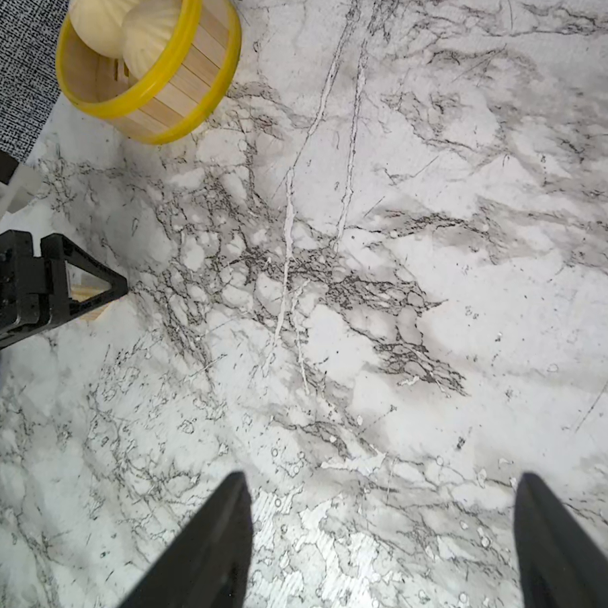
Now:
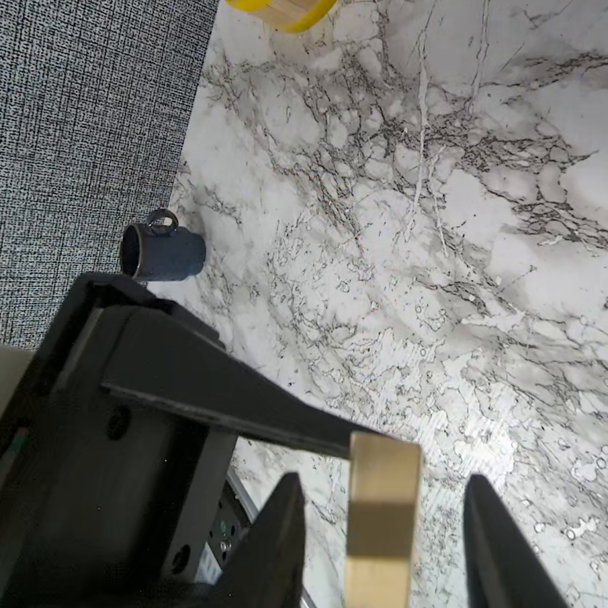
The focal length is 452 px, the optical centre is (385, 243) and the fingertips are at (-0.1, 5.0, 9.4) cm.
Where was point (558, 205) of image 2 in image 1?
[415, 347]
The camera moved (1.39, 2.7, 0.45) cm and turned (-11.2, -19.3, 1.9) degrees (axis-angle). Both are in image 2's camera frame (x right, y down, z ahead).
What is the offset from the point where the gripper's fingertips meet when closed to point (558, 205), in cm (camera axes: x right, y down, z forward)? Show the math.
In image 1: (415, 347)
Lens distortion: small, but non-square pixels can throw off triangulation
Estimated depth ≈ 28.5 cm
Right of the camera ≈ 11.0 cm
Down from the camera ≈ -2.2 cm
From the fingertips = (right, down, depth) − fingertips = (11.0, -2.2, 28.5) − (-0.1, 5.0, 9.4) = (11.1, -7.2, 19.1) cm
Between the fingers? no
